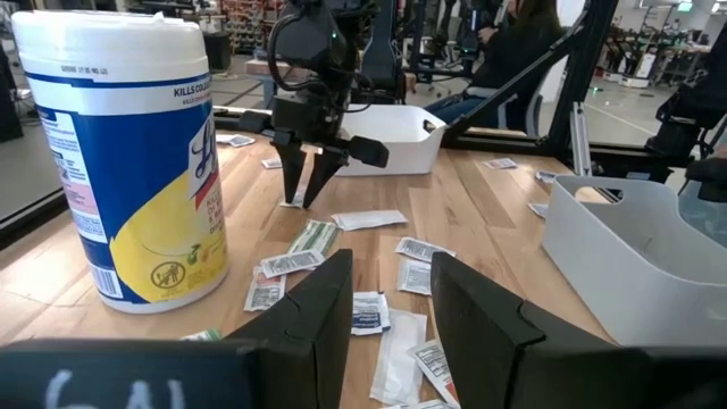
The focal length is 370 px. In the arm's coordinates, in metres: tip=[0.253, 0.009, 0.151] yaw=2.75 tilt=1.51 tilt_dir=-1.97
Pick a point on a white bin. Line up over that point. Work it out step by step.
White bin: pixel (642, 266)
Going straight down, the gripper lands: below the picture
Offset right in the picture ≈ 0.200 m
Offset up in the picture ≈ 0.138 m
Picture right, in the arm's axes = (cos(yaw), sin(yaw)) = (cos(2.75), sin(2.75)) = (-0.924, 0.382)
Picture up, in the arm's axes = (-sin(yaw), cos(yaw)) = (-0.382, -0.924)
Move = offset right * picture right + offset up * picture up = 0.200 * (-0.924, 0.382) + 0.138 * (-0.382, -0.924) = (-0.238, -0.051) m
Goal = tip + move = (0.253, 0.009) + (-0.238, -0.051) = (0.015, -0.042) m
Length of the move = sqrt((-0.238)^2 + (-0.051)^2) = 0.243 m
Lined up to begin with (within 0.02 m)? 0.243 >= 0.02, so no
